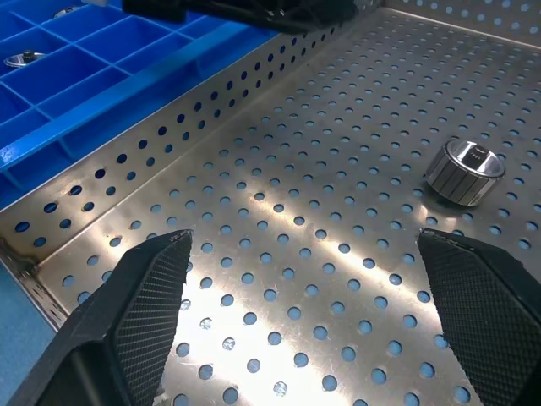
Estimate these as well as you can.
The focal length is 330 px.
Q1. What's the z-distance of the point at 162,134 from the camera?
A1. 21.9 centimeters.

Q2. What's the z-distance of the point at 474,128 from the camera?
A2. 25.5 centimeters.

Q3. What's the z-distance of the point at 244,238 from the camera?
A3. 20.0 centimeters.

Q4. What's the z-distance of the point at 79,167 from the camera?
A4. 18.3 centimeters.

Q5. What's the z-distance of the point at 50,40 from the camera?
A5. 27.8 centimeters.

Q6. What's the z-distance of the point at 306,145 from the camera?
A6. 24.7 centimeters.

